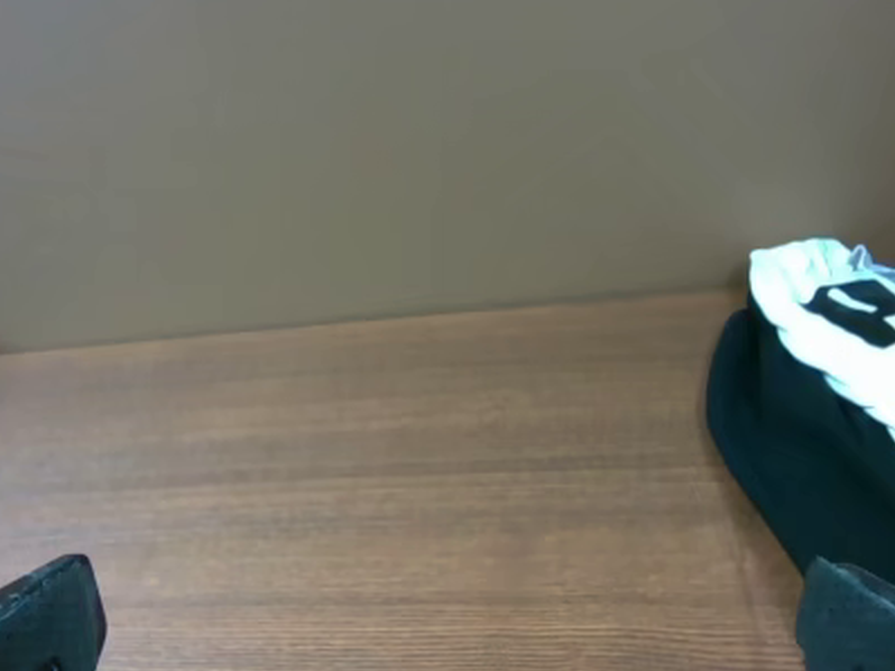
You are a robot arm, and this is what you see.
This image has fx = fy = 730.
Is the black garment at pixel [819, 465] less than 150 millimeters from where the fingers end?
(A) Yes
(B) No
(B) No

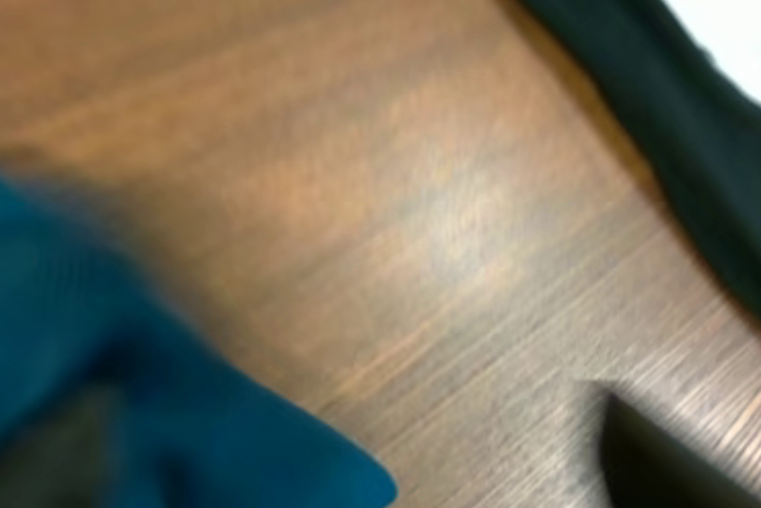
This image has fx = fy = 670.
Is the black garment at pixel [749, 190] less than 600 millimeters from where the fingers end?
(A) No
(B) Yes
(B) Yes

